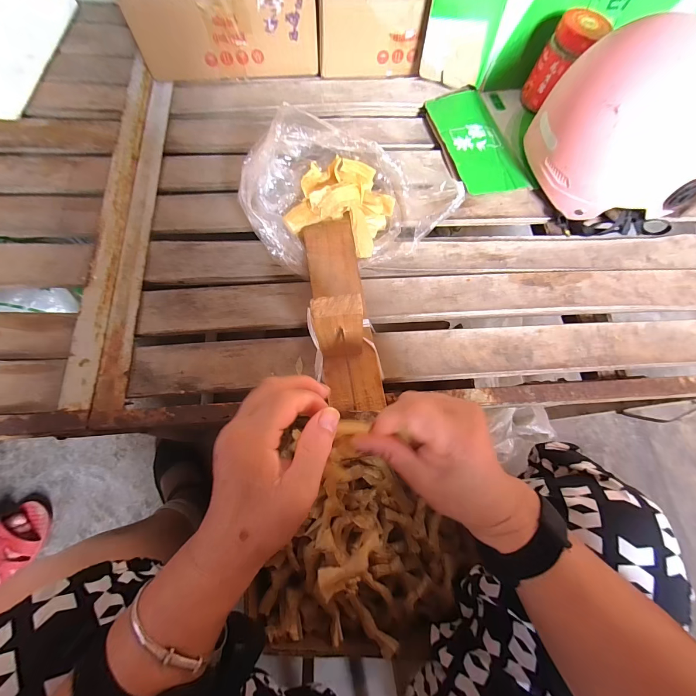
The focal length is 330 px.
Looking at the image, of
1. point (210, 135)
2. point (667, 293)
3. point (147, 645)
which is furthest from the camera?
point (210, 135)

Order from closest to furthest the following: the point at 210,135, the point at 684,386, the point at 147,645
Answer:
the point at 147,645 < the point at 684,386 < the point at 210,135

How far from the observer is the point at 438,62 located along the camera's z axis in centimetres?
50.3

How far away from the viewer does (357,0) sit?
0.453m

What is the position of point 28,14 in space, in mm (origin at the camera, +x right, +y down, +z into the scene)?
(-527, -551, 542)

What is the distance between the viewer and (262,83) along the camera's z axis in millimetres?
539

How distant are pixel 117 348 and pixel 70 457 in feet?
1.540

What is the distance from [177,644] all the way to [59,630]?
124 millimetres

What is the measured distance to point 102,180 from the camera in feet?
1.495

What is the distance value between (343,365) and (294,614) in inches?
12.11

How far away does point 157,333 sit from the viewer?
0.386 m

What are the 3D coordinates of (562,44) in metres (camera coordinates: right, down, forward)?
(0.297, -0.419, 0.452)

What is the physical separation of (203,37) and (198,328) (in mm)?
445

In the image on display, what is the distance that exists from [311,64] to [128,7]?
0.836 feet

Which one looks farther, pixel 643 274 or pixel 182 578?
pixel 643 274

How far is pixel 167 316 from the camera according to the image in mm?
395

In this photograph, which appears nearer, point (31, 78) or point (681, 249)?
point (681, 249)

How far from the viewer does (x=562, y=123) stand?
406 millimetres

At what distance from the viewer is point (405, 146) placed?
1.649 ft

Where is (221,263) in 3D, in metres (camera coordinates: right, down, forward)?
(-0.160, -0.108, 0.417)

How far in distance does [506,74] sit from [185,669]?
2.575ft

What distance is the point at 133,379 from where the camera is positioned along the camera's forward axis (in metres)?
0.366

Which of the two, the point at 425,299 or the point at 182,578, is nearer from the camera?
the point at 182,578
